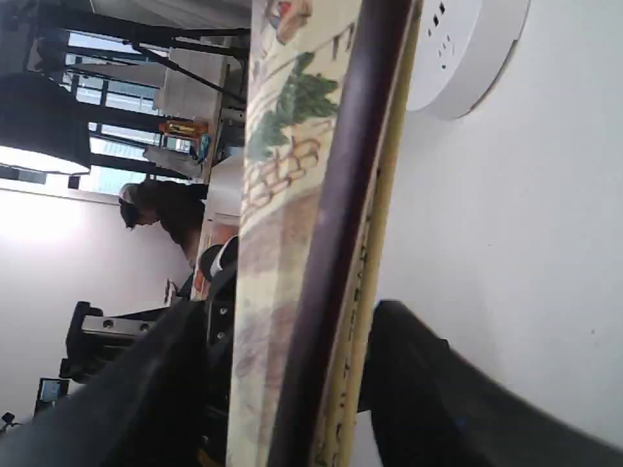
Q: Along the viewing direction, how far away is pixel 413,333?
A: 0.10 m
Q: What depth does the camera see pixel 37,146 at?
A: 3.26 m
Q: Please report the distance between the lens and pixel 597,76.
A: 0.30 m
